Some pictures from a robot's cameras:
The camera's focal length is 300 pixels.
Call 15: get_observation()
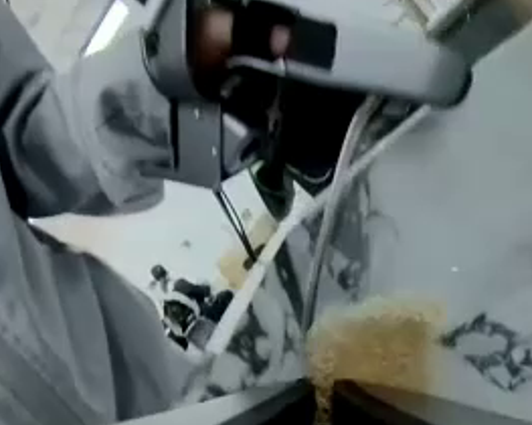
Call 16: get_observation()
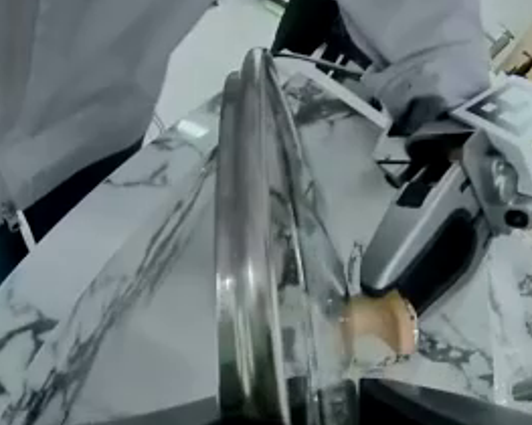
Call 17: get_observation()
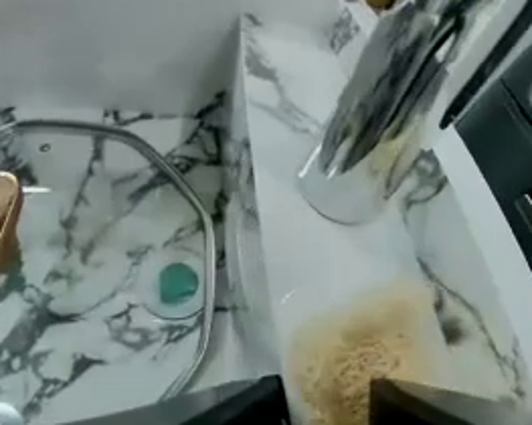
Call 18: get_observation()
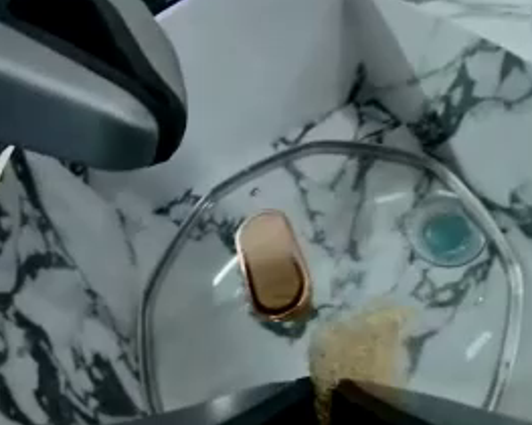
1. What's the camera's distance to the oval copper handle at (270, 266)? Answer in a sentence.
The oval copper handle at (270, 266) sits about 0.170 m away.
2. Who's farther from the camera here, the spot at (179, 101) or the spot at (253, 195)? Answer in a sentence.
The spot at (253, 195) is more distant.
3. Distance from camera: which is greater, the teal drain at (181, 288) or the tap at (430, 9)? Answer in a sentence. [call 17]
The teal drain, it's more distant.
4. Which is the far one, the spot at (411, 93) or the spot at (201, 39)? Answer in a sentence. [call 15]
The farther one is the spot at (201, 39).
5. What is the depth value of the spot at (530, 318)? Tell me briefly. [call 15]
0.167 m from the camera.
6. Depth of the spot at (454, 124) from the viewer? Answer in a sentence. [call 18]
I'd say 0.198 m.
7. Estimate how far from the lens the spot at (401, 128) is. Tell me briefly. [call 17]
0.102 m from the camera.
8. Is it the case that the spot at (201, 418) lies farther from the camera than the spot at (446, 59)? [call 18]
No
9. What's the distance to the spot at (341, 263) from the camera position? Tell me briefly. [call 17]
Around 0.132 m.
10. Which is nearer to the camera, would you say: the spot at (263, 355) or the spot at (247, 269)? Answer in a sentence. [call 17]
The nearer one is the spot at (263, 355).
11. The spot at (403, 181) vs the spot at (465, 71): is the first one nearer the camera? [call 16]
No
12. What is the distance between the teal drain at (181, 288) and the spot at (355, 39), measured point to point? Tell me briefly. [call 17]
About 0.238 m.
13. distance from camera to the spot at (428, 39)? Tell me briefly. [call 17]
0.077 m, roughly.
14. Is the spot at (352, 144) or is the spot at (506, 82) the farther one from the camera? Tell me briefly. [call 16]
Farther: the spot at (352, 144)
